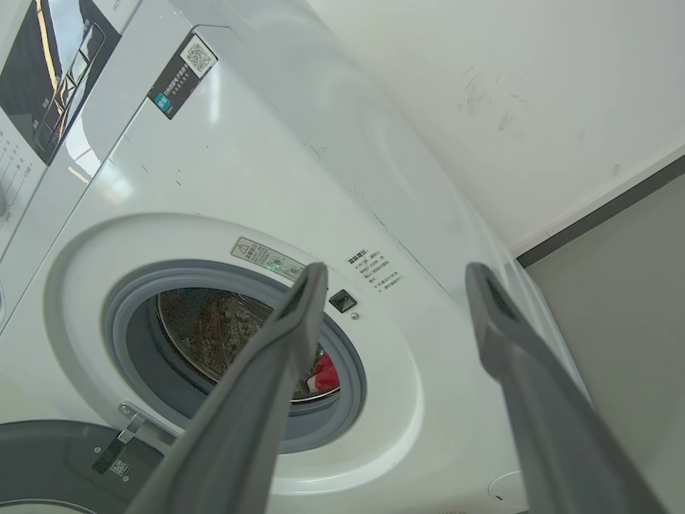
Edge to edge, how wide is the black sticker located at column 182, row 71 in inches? 1.1 in
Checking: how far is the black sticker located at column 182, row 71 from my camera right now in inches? 10.4 in
